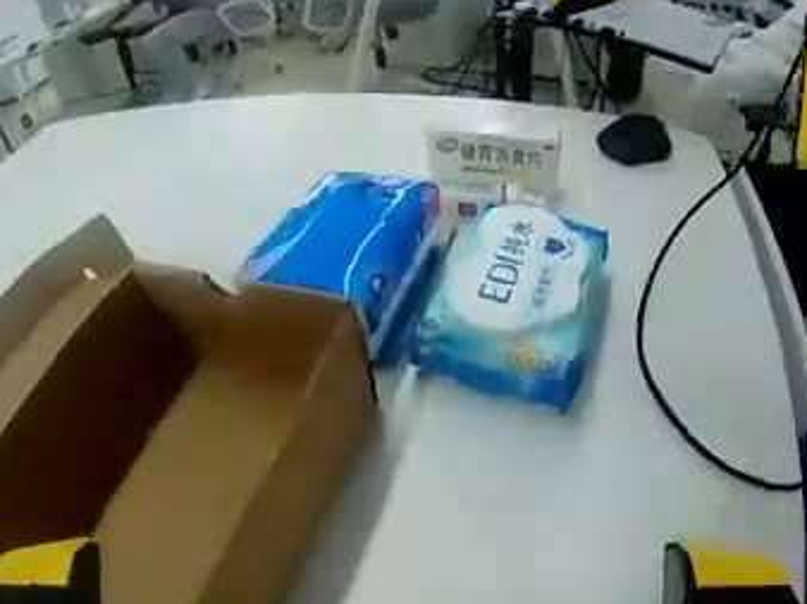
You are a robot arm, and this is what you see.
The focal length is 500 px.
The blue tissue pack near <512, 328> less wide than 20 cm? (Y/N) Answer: Y
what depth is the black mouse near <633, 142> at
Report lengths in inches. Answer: I'd say 17.9 in.
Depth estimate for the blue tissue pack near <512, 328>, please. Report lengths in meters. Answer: Maybe 0.263 m.
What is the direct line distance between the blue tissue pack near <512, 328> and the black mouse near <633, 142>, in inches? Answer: About 13.4 in apart.
